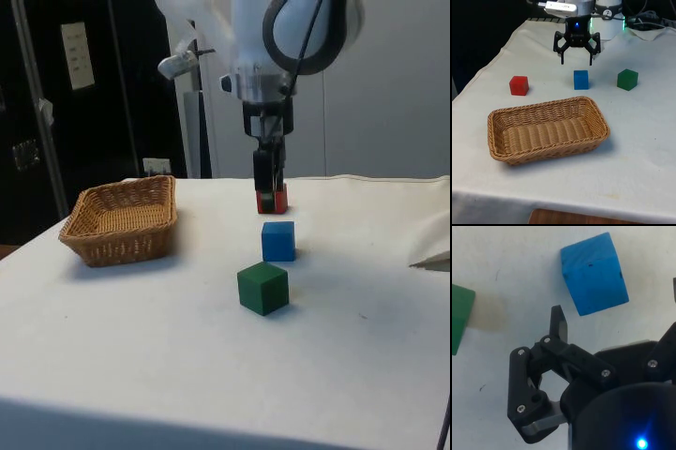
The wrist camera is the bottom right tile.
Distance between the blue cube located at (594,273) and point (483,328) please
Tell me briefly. They're about 0.160 m apart.
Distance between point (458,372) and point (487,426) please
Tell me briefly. They're about 0.116 m apart.
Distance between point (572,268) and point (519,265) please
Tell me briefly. They're about 0.073 m apart.
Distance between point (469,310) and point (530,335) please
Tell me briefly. They're about 0.084 m apart.
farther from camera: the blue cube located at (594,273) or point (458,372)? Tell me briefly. Point (458,372) is further.
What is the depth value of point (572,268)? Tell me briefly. Estimated at 0.273 m.
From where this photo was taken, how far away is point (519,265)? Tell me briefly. The camera is 0.323 m from point (519,265).
